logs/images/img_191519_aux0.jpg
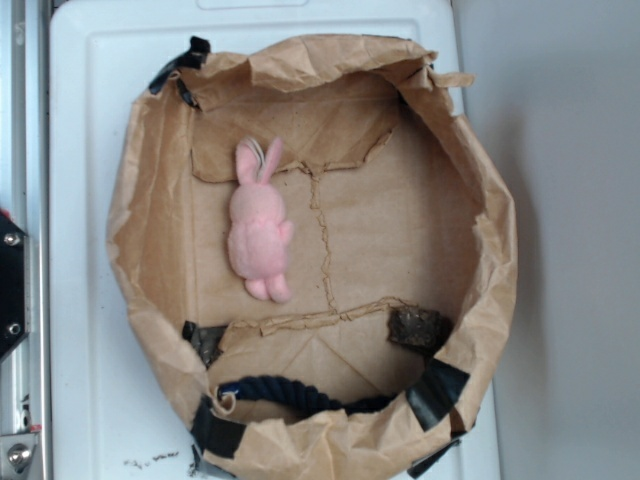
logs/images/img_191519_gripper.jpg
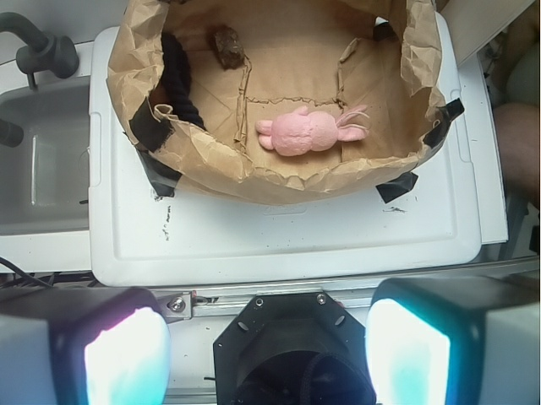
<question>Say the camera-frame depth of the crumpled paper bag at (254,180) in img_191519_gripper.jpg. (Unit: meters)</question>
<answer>around 0.166 m</answer>
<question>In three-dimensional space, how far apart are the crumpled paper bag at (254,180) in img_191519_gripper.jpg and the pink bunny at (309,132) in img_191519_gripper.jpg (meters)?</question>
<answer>around 0.123 m</answer>
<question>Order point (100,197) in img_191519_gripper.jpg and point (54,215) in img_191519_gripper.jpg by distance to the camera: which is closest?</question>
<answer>point (100,197) in img_191519_gripper.jpg</answer>
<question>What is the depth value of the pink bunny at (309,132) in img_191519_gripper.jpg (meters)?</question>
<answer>around 0.263 m</answer>
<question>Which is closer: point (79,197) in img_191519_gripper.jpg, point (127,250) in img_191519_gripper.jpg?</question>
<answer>point (127,250) in img_191519_gripper.jpg</answer>
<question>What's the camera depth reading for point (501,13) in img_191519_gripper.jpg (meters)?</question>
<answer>around 0.224 m</answer>
